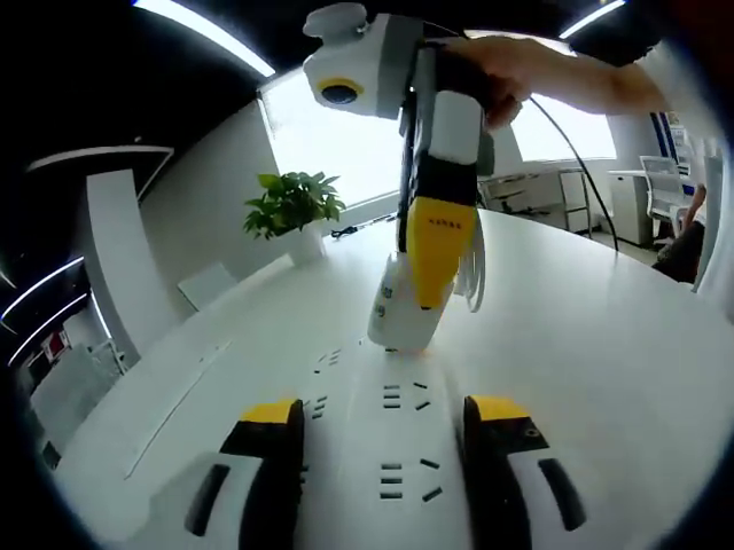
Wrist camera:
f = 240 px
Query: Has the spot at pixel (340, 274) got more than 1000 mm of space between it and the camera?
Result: No
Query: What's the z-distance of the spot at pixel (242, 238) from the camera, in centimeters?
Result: The camera is 239.0 cm from the spot at pixel (242, 238).
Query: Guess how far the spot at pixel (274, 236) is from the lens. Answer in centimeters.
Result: 83.1 cm from the camera.
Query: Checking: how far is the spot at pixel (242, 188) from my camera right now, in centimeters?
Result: I'd say 218.4 cm.
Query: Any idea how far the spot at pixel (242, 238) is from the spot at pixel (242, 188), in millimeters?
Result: 575 mm
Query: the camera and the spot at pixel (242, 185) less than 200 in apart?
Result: Yes
